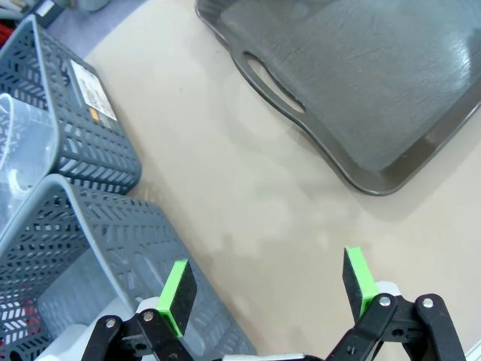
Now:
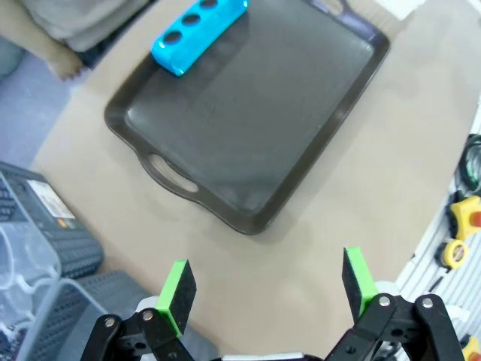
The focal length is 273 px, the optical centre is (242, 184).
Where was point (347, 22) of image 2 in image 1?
out of view
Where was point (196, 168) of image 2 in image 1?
[307, 86]
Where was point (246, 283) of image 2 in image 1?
[335, 271]
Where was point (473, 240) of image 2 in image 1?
out of view
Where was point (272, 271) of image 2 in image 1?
[376, 264]
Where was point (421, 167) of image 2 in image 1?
out of view
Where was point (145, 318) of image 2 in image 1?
on the gripper
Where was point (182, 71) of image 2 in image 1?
out of view
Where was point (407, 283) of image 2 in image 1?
out of view
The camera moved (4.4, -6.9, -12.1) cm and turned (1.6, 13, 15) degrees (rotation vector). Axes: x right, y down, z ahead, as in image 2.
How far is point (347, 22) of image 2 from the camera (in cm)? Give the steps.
Same point in image 1: out of view, so can't triangulate
Estimated depth: about 38.1 cm
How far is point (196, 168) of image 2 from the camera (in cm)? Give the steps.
Same point in image 1: (307, 86)
Lens distortion: too large to triangulate
Estimated depth: about 37.2 cm
